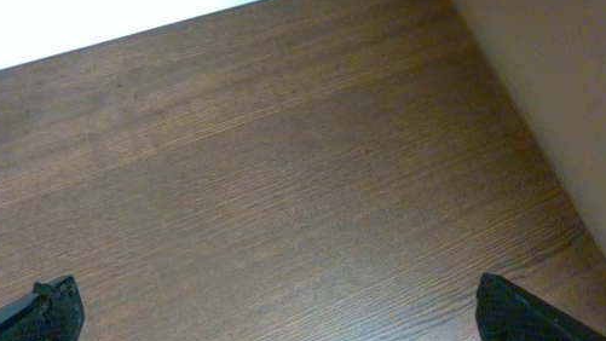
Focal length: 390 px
Operator: Am I right that the spot at (422,53) is closer to the camera than the spot at (373,217), or not?
Robot: Nope
Operator: Compute the depth of the spot at (369,111) in camera coordinates. Roughly is fine.
Robot: 467 millimeters
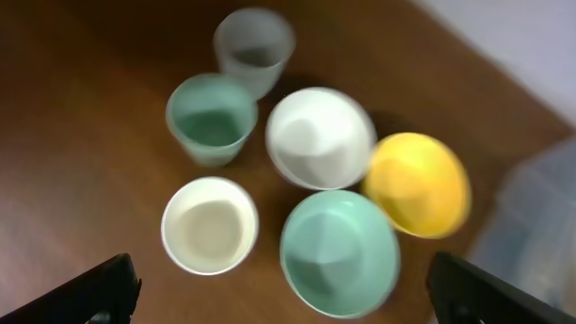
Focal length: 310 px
Operator: Compute the depth of the grey cup at pixel (254,48) in camera coordinates. Roughly is fine.
Robot: 359 millimeters
